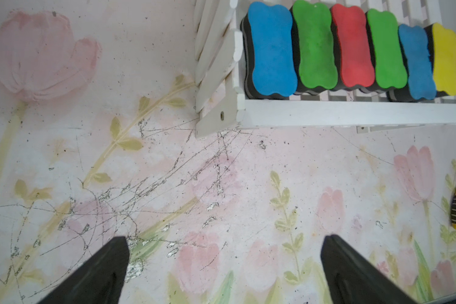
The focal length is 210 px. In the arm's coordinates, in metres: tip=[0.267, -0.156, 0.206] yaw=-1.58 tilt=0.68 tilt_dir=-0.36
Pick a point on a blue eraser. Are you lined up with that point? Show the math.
Blue eraser: pixel (266, 24)
Spot straight below the gripper: (188, 195)
Error right in the picture ≈ 0.043 m
Error up in the picture ≈ 0.136 m
Picture right, in the arm's axes = (cos(yaw), sin(yaw)) = (cos(-1.58), sin(-1.58)) = (-0.009, -1.000)
Picture up, in the arm's axes = (-sin(yaw), cos(yaw)) = (1.000, -0.009)
Move = error right × picture right + error up × picture up = 0.043 × (-0.009, -1.000) + 0.136 × (1.000, -0.009) = (0.136, -0.044) m
Goal = tip + move = (0.267, -0.156) + (0.136, -0.044) = (0.403, -0.200) m
Length of the move = √(0.136² + (-0.044)²) = 0.143 m
Lined up (within 0.02 m)? 0.143 ≥ 0.02, so no
